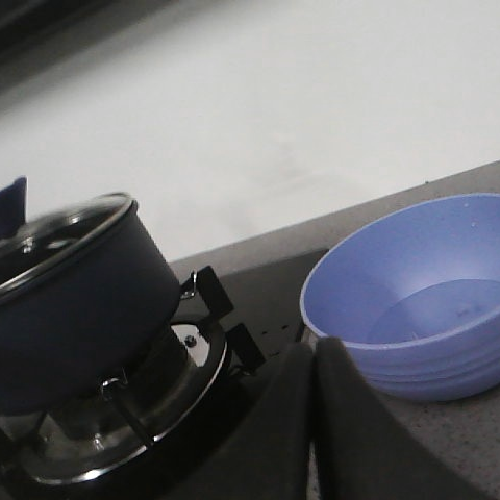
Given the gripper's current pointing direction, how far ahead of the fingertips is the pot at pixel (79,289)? 194 mm
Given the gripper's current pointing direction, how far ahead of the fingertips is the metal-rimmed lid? 226 mm
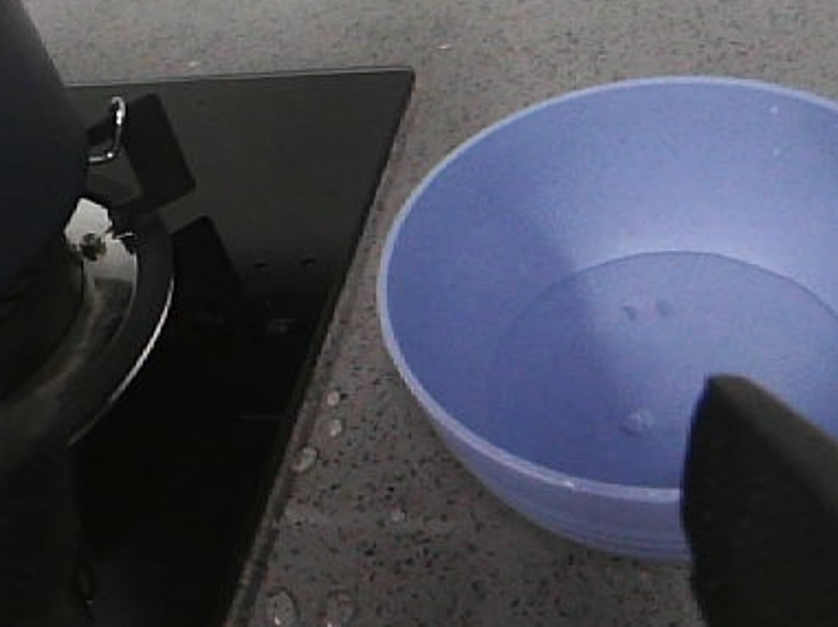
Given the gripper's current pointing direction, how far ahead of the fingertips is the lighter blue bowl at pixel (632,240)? 219 mm
